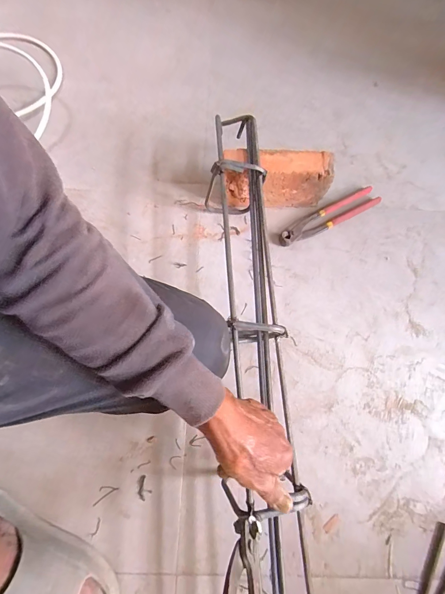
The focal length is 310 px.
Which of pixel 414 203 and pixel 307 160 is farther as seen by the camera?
pixel 414 203

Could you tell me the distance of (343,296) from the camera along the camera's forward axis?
1.823ft

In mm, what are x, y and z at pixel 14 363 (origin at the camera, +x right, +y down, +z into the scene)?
(-175, 55, 260)

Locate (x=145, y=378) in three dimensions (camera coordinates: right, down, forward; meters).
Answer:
(-0.062, 0.065, 0.250)

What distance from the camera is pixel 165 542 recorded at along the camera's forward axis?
43.2cm

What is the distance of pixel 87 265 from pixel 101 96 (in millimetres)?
620

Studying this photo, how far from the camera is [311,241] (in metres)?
0.58

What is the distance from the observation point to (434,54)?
2.741 ft

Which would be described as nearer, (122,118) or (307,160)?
(307,160)

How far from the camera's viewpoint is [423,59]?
0.82 m

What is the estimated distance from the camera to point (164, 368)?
0.816ft

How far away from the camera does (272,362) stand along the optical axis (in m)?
0.41

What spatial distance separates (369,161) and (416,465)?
57.1 cm

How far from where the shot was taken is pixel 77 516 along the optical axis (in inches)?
17.08

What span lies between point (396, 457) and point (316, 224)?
16.03 inches

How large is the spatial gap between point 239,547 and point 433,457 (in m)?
0.35

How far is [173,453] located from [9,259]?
0.37 m

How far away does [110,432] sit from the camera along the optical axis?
0.47 meters

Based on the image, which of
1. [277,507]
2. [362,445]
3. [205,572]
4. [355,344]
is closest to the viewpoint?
[277,507]

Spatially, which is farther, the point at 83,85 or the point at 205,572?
the point at 83,85

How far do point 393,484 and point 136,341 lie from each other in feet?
1.51

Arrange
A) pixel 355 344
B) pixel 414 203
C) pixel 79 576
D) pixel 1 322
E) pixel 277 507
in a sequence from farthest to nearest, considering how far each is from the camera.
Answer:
pixel 414 203, pixel 355 344, pixel 79 576, pixel 277 507, pixel 1 322

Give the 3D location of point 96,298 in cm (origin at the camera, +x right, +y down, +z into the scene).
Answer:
(-9.6, 0.1, 23.4)
